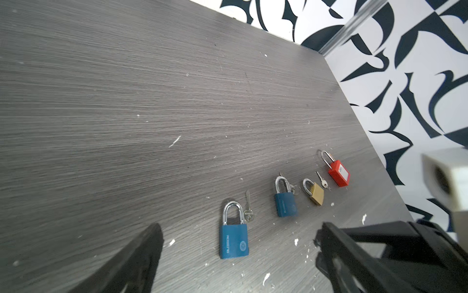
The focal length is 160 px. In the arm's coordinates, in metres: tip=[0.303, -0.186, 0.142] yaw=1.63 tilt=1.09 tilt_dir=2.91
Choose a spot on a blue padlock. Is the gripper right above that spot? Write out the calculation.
Blue padlock: pixel (233, 233)
Going straight down, the gripper lands at: (184, 241)
Error right in the picture ≈ 0.057 m
Error up in the picture ≈ 0.009 m
Picture right, in the arm's axes = (cos(yaw), sin(yaw)) = (cos(1.63), sin(1.63)) = (-0.059, 0.998)
Picture up, in the arm's axes = (-sin(yaw), cos(yaw)) = (-0.998, -0.059)
Move = error right × picture right + error up × picture up = 0.057 × (-0.059, 0.998) + 0.009 × (-0.998, -0.059) = (-0.012, 0.056) m
Target = tip + move = (0.303, -0.186) + (-0.012, 0.056) = (0.291, -0.130) m
Distance to move = √((-0.012)² + 0.056²) = 0.057 m
Lined up (within 0.02 m)? 0.057 ≥ 0.02, so no
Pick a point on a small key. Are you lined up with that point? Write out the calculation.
Small key: pixel (247, 212)
Going straight down, the gripper lands at: (184, 241)
Error right in the picture ≈ 0.087 m
Error up in the picture ≈ 0.037 m
Picture right, in the arm's axes = (cos(yaw), sin(yaw)) = (cos(1.63), sin(1.63)) = (-0.059, 0.998)
Picture up, in the arm's axes = (-sin(yaw), cos(yaw)) = (-0.998, -0.059)
Move = error right × picture right + error up × picture up = 0.087 × (-0.059, 0.998) + 0.037 × (-0.998, -0.059) = (-0.042, 0.085) m
Target = tip + move = (0.303, -0.186) + (-0.042, 0.085) = (0.261, -0.101) m
Distance to move = √((-0.042)² + 0.085²) = 0.095 m
Lined up (within 0.02 m)? 0.095 ≥ 0.02, so no
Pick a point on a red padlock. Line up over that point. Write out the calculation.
Red padlock: pixel (338, 172)
Going straight down, the gripper lands at: (184, 241)
Error right in the picture ≈ 0.323 m
Error up in the picture ≈ 0.131 m
Picture right, in the arm's axes = (cos(yaw), sin(yaw)) = (cos(1.63), sin(1.63)) = (-0.059, 0.998)
Picture up, in the arm's axes = (-sin(yaw), cos(yaw)) = (-0.998, -0.059)
Move = error right × picture right + error up × picture up = 0.323 × (-0.059, 0.998) + 0.131 × (-0.998, -0.059) = (-0.150, 0.315) m
Target = tip + move = (0.303, -0.186) + (-0.150, 0.315) = (0.153, 0.129) m
Distance to move = √((-0.150)² + 0.315²) = 0.349 m
Lined up before the move (within 0.02 m)? 0.349 ≥ 0.02, so no
